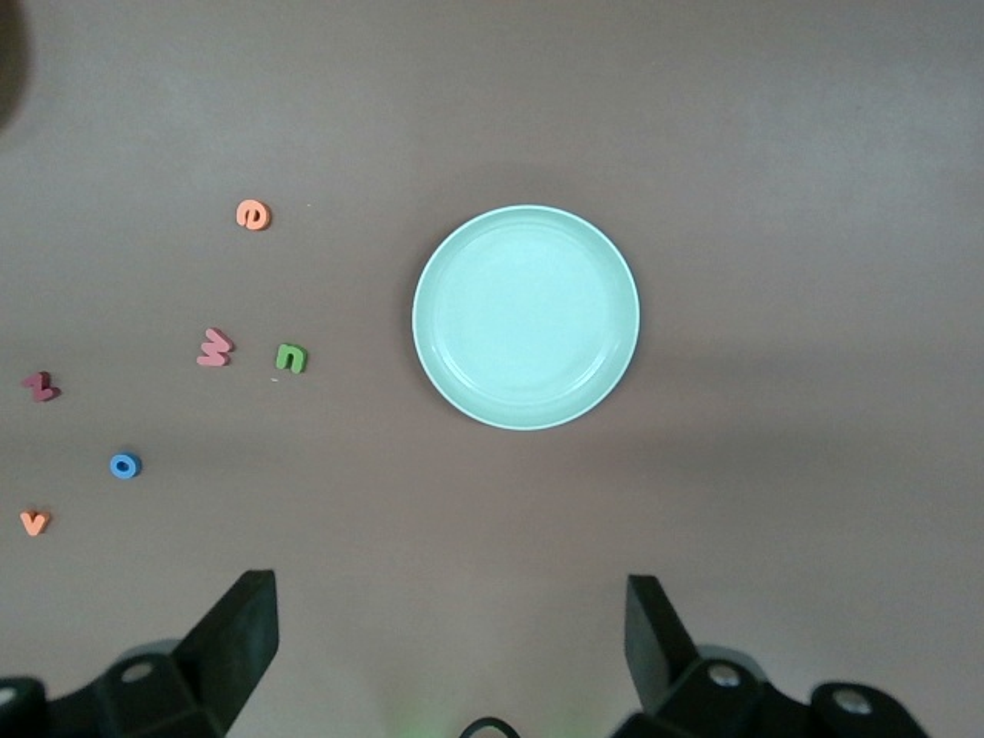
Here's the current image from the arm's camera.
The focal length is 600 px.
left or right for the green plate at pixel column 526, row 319 right
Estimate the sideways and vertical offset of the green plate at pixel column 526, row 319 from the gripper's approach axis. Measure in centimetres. right 4.2 / up 6.3
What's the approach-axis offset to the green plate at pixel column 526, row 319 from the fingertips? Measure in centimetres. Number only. 38.6
